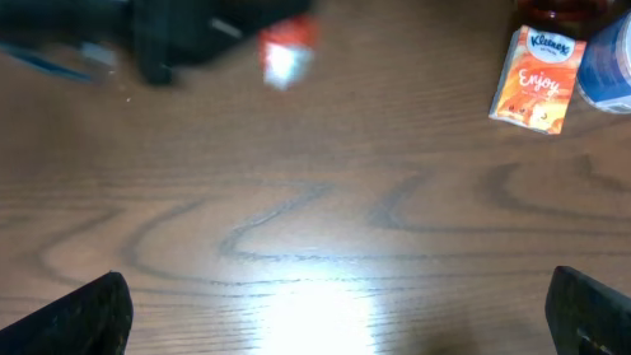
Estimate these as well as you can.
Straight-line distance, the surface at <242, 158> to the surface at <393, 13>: 18.3 centimeters.
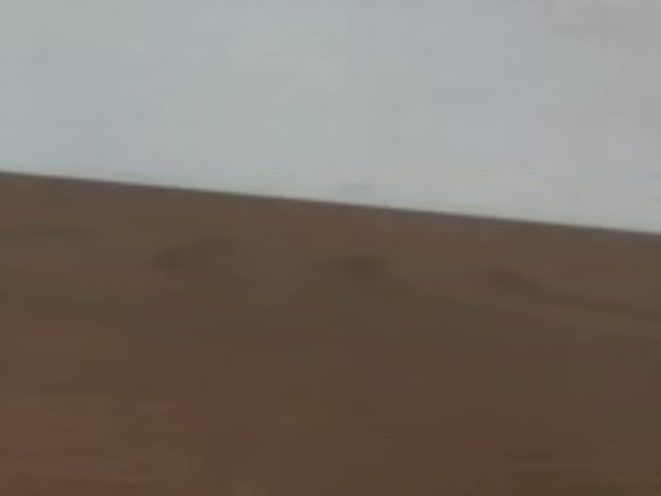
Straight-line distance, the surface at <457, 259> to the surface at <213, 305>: 15.1 centimeters.
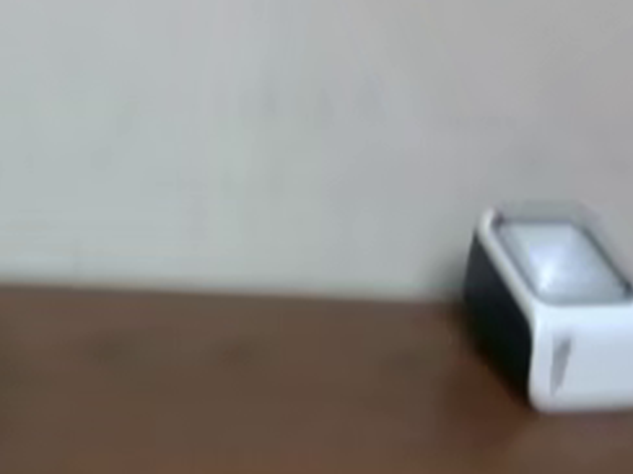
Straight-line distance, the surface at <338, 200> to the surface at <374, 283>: 7.4 centimeters.
